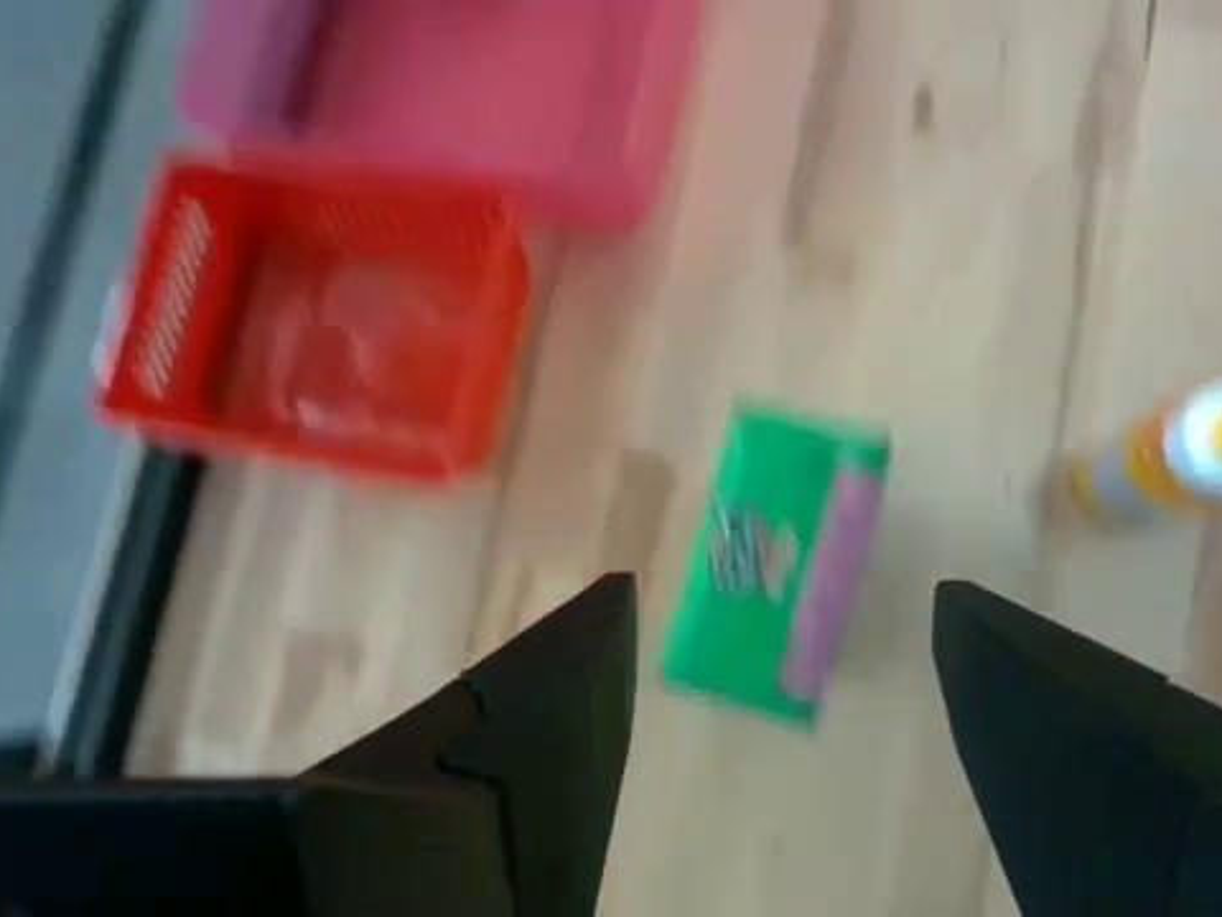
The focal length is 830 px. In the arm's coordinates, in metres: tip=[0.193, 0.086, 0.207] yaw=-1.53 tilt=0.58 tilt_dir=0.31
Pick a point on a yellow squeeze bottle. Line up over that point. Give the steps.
Yellow squeeze bottle: at (1205, 457)
Where the gripper would land: (822, 625)
Offset right in the image ≈ 0.099 m
Offset up in the image ≈ 0.043 m
Image right, in the arm's axes = (cos(yaw), sin(yaw)) = (cos(-1.53), sin(-1.53)) = (0.041, -0.999)
Image up, in the arm's axes = (-sin(yaw), cos(yaw)) = (0.999, 0.041)
Move = offset right * image right + offset up * image up = 0.099 * (0.041, -0.999) + 0.043 * (0.999, 0.041) = (0.047, -0.097) m
Target = tip + move = (0.193, 0.086) + (0.047, -0.097) = (0.240, -0.011) m
Distance to move = sqrt(0.047^2 + (-0.097)^2) = 0.108 m
Already lined up (within 0.02 m)? 0.108 >= 0.02, so no
